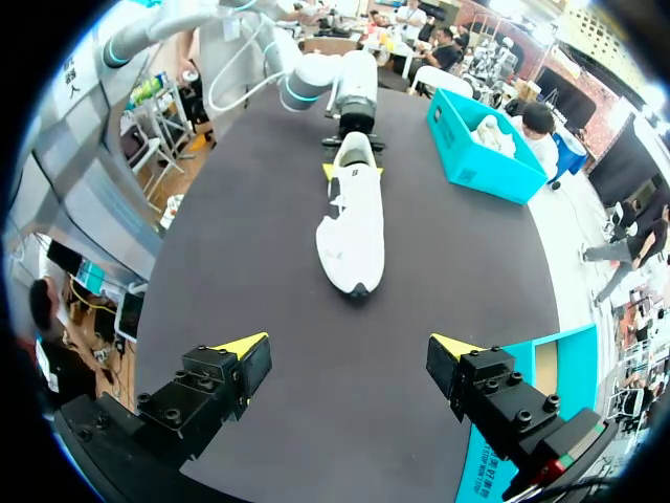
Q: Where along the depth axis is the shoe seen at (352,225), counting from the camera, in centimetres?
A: That's 32.3 centimetres.
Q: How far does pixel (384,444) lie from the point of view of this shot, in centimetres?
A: Maybe 25.0 centimetres.
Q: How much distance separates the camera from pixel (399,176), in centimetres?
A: Pixel (399,176) sits about 48.7 centimetres away.
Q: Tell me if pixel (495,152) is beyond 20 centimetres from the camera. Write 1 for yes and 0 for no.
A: 1
